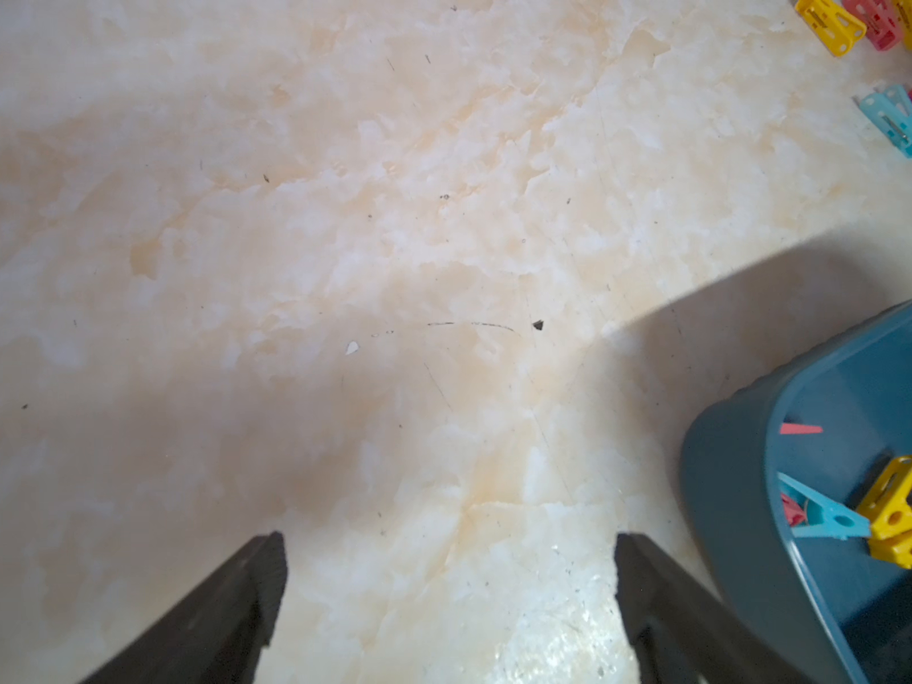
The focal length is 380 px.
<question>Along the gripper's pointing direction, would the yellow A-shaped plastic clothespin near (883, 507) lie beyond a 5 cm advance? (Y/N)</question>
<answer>Y.</answer>
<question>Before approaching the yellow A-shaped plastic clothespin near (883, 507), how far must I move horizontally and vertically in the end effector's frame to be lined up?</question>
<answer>23.1 cm to the right, then 7.6 cm down.</answer>
